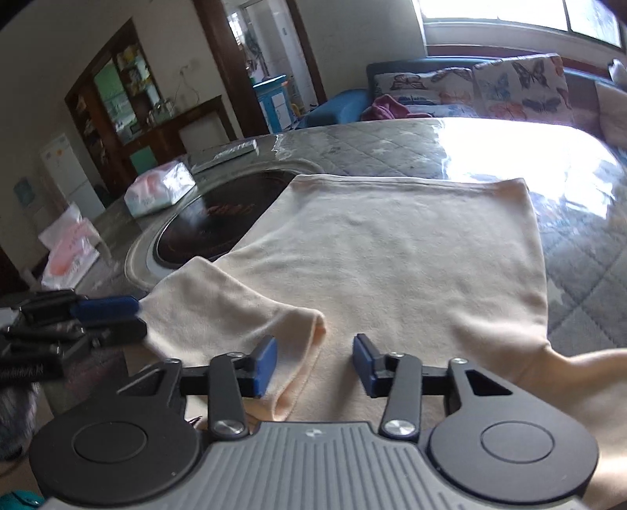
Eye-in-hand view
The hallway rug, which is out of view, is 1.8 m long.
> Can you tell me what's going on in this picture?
A cream garment is spread out on a shiny grey table in a living area, with dark gripper parts in the foreground and a sofa with patterned cushions behind.
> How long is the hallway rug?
The hallway rug is 1.8 m long.
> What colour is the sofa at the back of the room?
The sofa is blue.
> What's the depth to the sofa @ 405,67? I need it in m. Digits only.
1.399
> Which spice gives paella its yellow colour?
Saffron
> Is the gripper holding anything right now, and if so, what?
Nothing visible between its jaws
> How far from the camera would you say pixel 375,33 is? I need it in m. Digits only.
1.386
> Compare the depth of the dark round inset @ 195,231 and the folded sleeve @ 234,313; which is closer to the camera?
folded sleeve
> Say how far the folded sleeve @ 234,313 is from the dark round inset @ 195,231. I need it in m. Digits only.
0.214
